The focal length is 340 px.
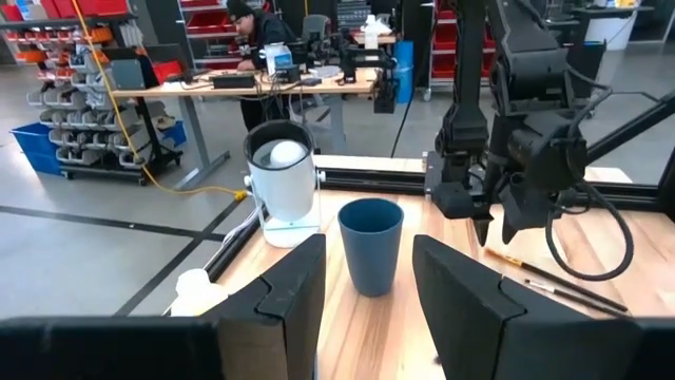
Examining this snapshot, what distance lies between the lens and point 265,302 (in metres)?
0.064

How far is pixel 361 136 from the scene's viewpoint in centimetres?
324.7

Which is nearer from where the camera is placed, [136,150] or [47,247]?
[47,247]

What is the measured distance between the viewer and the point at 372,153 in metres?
2.924

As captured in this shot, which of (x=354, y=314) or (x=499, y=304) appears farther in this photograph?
(x=354, y=314)

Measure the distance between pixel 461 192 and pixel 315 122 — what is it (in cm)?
296.2

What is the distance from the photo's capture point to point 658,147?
2.720 meters

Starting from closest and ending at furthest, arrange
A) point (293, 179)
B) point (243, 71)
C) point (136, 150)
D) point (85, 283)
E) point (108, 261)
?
1. point (293, 179)
2. point (85, 283)
3. point (108, 261)
4. point (243, 71)
5. point (136, 150)

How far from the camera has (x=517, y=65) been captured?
15.20 inches

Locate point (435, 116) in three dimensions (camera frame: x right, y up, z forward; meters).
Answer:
(1.028, 0.828, 3.701)

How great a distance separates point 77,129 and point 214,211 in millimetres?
1424

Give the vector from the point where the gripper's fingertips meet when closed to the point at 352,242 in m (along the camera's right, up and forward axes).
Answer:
(0.005, -0.042, 0.318)

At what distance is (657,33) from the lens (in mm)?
4179

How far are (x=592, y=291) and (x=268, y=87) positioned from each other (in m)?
1.935

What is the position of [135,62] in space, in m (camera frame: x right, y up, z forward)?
(-1.330, 0.845, 2.196)

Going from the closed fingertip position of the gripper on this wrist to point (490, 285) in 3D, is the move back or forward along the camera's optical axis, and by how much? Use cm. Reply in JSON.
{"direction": "back", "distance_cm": 4.0}

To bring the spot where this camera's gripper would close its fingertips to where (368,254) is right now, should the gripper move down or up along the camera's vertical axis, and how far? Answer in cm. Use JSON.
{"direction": "down", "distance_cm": 5.8}

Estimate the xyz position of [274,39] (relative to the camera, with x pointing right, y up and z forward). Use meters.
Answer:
(-0.466, 1.089, 2.413)

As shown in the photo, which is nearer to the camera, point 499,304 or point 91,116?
point 499,304

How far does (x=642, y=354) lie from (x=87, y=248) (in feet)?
8.429

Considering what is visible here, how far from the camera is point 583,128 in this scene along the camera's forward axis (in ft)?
10.287

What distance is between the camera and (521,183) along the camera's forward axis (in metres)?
0.418

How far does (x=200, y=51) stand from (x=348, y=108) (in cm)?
234.3

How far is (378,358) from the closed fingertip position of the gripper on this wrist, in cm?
33.8

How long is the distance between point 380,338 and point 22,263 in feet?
7.987

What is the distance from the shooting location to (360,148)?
302.4cm

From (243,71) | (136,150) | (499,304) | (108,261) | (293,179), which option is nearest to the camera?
(499,304)
